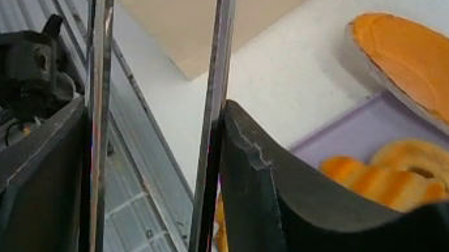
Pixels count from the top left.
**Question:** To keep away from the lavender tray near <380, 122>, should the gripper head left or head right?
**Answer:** Left

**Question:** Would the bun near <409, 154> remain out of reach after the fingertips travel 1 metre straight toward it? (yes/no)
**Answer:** No

